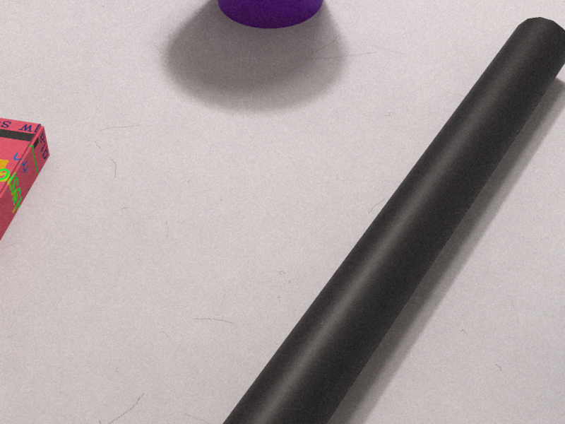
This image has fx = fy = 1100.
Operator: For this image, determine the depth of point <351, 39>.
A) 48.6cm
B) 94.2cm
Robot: A) 48.6cm
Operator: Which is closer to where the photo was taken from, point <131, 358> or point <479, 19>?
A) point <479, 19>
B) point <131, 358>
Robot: B) point <131, 358>
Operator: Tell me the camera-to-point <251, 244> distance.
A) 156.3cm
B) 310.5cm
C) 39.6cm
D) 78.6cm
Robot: C) 39.6cm
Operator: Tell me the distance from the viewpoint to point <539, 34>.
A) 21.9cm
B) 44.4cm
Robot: B) 44.4cm
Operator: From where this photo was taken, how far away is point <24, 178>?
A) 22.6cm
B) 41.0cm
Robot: B) 41.0cm
